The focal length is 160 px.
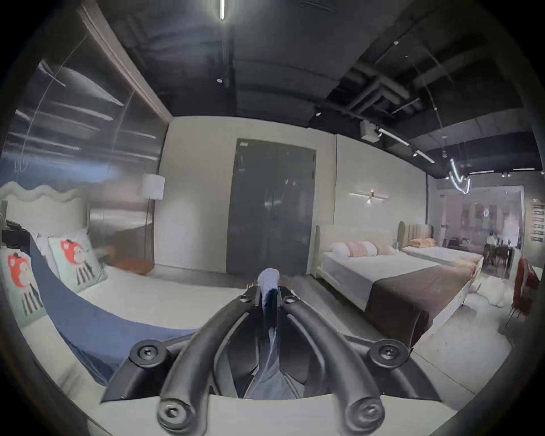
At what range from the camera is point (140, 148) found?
1.718 m

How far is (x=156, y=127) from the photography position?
197.9cm

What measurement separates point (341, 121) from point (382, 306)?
3.444m

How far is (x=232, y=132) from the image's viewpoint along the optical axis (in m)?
2.549

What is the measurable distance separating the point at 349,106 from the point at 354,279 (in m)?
3.225

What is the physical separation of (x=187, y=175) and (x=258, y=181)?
123.5 cm

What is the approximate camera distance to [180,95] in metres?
2.323

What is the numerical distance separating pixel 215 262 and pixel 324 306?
6.088 ft

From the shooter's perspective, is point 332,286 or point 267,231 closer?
point 332,286

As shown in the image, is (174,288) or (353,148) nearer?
(174,288)

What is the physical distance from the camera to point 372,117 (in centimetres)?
290.8

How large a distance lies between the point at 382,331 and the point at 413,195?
13.059ft

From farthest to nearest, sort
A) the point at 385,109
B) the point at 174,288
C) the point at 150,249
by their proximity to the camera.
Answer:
the point at 385,109, the point at 150,249, the point at 174,288

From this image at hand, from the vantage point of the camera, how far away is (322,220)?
2.888m

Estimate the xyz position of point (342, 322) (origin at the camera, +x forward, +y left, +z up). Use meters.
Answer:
(1.396, -0.748, -1.103)

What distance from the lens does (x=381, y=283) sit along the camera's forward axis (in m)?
1.264

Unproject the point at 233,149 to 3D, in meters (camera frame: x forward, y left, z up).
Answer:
(2.570, 0.678, 1.196)

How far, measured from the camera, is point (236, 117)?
254.4 centimetres

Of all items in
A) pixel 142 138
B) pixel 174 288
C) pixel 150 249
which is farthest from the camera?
pixel 150 249

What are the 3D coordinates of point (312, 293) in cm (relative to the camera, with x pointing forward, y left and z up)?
(212.4, -58.2, -108.1)

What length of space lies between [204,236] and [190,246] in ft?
1.038

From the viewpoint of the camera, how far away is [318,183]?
2849 millimetres

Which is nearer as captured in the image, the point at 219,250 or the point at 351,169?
the point at 219,250
